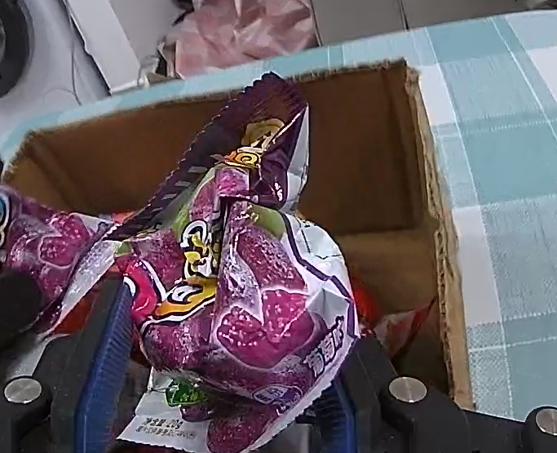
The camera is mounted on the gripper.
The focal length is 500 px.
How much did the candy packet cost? Can't tell from the photo.
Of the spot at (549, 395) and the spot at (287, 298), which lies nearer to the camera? The spot at (287, 298), by the look of it.
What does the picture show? A gripper holds a shiny purple packet with berry-like pictures over an open cardboard box on a checked cloth.
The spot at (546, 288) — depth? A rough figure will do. Its depth is about 246 mm.
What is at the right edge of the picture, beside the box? It is a blue-green and white checked cloth.
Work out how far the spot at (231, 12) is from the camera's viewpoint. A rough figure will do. Its depth is about 1662 mm.
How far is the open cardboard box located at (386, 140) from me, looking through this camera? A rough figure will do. About 240 mm.
